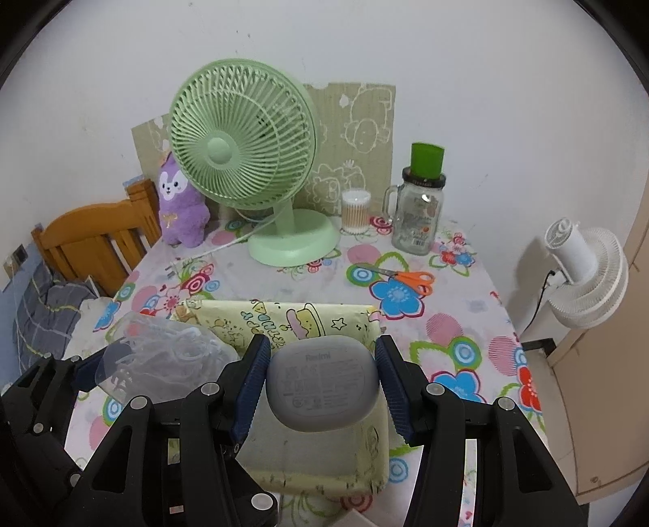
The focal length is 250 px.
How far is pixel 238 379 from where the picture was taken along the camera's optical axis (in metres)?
0.081

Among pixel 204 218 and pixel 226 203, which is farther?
pixel 204 218

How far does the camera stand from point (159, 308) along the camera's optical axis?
1.151 feet

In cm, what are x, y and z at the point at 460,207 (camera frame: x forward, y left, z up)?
(49.9, -31.7, 16.3)

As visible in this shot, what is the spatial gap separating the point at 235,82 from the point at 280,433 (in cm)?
36.9

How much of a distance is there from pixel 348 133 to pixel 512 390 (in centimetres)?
49.7

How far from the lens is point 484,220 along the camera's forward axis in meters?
0.510

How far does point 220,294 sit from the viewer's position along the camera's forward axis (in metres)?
0.370

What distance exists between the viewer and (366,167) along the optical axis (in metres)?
0.464

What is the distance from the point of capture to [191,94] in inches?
8.24

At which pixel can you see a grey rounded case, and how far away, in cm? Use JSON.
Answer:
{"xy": [323, 389], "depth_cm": 9.8}

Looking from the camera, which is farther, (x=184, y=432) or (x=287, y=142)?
(x=287, y=142)

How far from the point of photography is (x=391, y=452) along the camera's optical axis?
19.4cm

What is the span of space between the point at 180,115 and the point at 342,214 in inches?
13.05

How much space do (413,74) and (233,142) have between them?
35.8 centimetres

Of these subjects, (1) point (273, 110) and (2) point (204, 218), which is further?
(2) point (204, 218)

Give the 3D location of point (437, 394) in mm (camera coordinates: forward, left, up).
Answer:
(70, -38, -39)

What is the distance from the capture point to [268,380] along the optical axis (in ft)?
0.338
